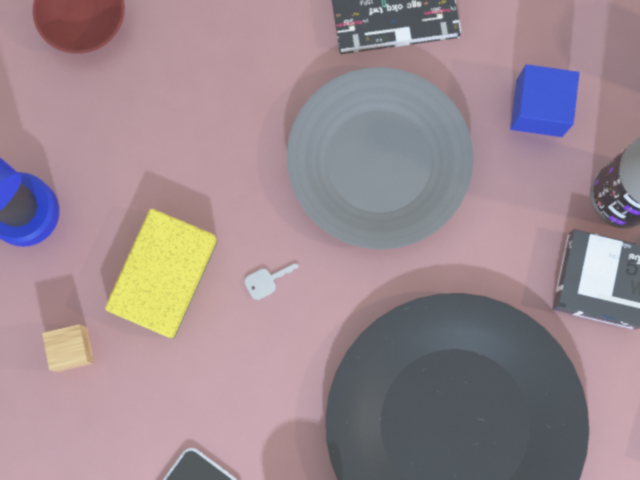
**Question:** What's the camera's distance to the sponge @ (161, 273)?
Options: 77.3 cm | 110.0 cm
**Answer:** 110.0 cm

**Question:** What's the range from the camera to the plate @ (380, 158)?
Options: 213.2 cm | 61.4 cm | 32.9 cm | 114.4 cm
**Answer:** 114.4 cm

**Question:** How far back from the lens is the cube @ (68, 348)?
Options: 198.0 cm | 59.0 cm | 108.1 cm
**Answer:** 108.1 cm

